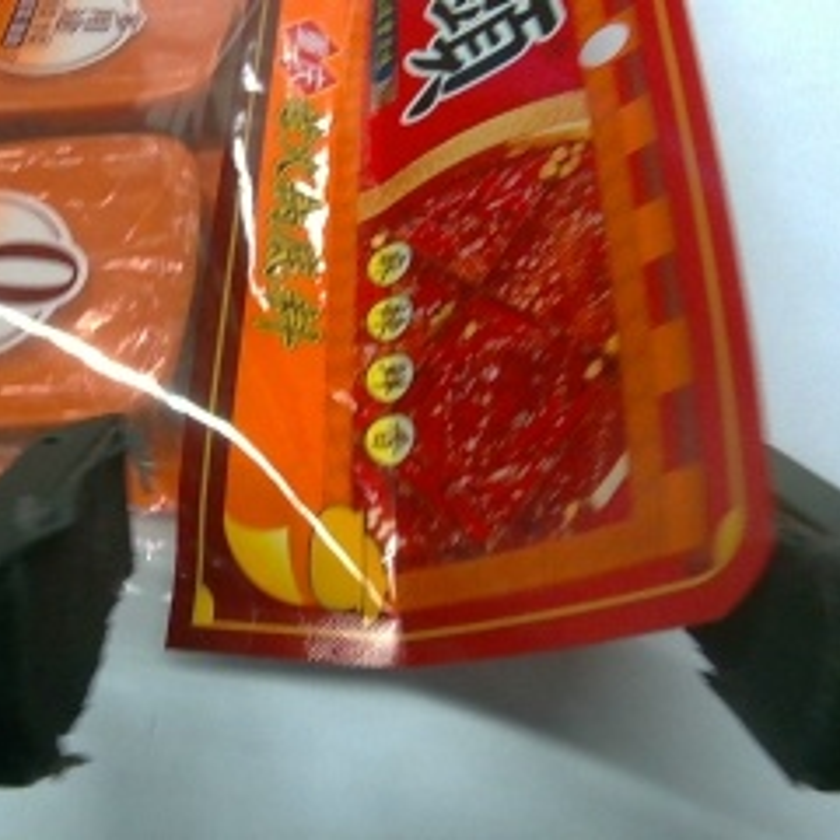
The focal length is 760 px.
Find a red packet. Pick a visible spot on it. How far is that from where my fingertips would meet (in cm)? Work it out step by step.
Where the fingertips would meet: at (380, 463), depth ≈ 11.2 cm
Red packet: at (474, 495), depth ≈ 11.4 cm
Ahead = object depth − fingertip depth = 11.4 − 11.2 = 0.2 cm
Right of the fingertips ≈ 1.4 cm
Down from the fingertips ≈ 0.5 cm
Straight-line distance = √(ahead² + right² + down²) = √(0.2² + 1.4² + 0.5²) = 1.5 cm
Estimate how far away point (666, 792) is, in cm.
10.8
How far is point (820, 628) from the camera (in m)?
0.067
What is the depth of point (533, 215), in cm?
12.5
